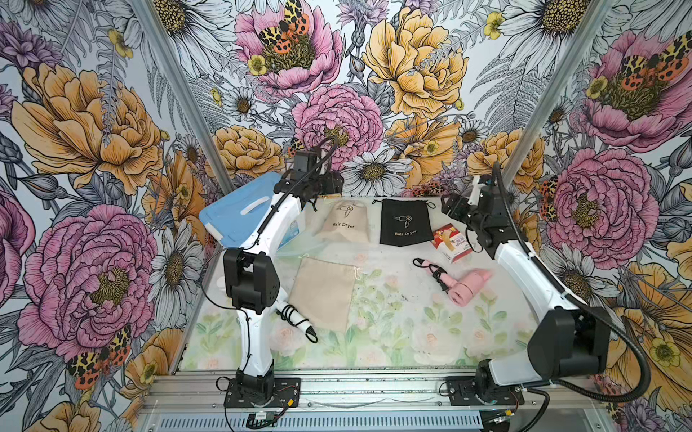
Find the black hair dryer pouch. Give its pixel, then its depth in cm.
(406, 221), 115.6 cm
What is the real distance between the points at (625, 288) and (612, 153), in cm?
34.8
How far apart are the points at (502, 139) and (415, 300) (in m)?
0.699
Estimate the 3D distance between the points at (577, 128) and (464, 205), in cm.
43.7
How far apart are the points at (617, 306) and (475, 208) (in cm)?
43.4
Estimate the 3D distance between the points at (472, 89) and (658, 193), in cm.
56.6
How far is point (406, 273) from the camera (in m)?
1.004
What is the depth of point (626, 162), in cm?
67.8
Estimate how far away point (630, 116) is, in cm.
66.6
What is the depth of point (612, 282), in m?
0.716
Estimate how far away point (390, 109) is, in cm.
97.4
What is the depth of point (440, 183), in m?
1.232
